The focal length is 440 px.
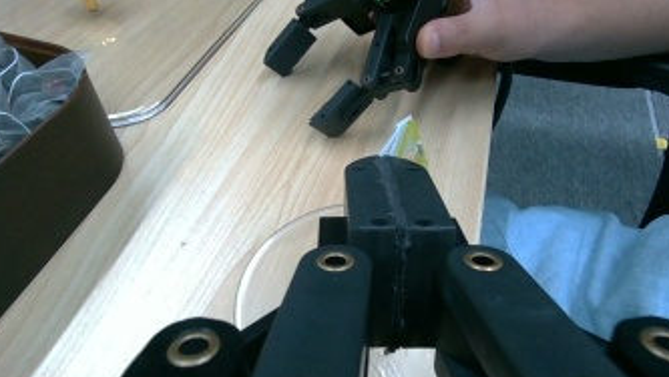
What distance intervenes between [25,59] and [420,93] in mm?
257

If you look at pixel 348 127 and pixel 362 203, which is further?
pixel 348 127

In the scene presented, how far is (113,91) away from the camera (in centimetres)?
33.0

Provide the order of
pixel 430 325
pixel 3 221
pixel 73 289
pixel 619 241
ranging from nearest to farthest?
pixel 430 325
pixel 3 221
pixel 73 289
pixel 619 241

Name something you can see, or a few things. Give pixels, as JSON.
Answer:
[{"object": "glass dish", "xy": [278, 267]}]

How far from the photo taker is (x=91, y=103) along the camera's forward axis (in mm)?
242

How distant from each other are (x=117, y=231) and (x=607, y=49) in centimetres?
35.6

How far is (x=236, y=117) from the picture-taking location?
1.034ft

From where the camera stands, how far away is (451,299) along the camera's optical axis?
76 mm

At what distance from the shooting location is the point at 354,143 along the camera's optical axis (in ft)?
0.99

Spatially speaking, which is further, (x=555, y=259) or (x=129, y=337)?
(x=555, y=259)

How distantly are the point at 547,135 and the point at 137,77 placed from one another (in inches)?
48.76

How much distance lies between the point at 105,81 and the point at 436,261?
0.33m

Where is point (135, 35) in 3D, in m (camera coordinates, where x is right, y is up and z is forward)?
(-0.169, 0.131, 0.381)

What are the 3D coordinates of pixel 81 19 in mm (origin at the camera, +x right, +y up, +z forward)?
(-223, 149, 395)

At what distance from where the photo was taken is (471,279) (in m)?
0.07

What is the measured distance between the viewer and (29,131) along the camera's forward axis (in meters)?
0.21

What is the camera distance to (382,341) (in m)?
0.09
